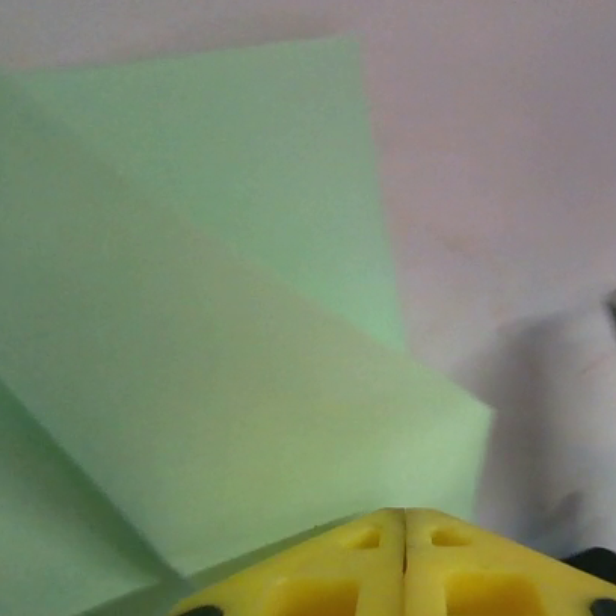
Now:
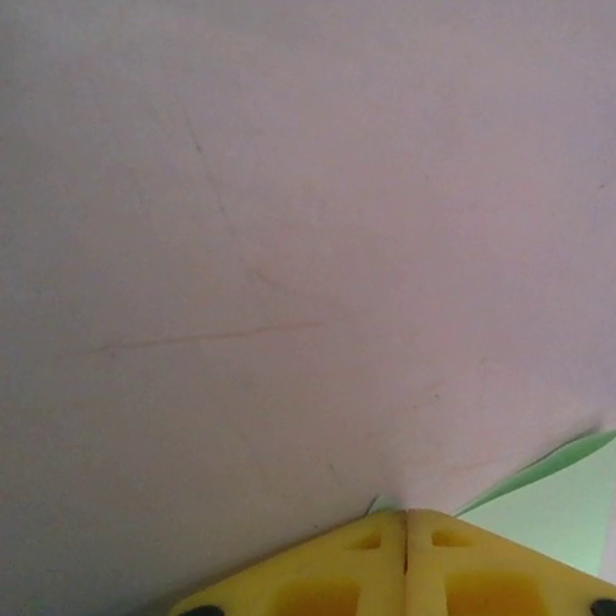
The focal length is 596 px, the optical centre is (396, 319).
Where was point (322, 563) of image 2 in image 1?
moved
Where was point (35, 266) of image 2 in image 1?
out of view
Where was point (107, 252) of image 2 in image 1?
out of view
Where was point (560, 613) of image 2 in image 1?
on the gripper
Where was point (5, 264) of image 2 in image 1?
out of view
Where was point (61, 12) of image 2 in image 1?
out of view
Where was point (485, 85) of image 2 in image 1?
out of view
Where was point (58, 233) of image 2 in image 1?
out of view
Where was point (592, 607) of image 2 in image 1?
on the gripper
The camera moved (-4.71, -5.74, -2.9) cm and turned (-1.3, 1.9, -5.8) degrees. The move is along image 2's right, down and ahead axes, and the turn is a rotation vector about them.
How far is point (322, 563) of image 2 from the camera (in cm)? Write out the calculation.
Same point in image 1: it moved, so can't triangulate
Depth ≈ 7.3 cm
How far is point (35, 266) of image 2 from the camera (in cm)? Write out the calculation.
Same point in image 1: out of view, so can't triangulate
Depth ≈ 5.0 cm
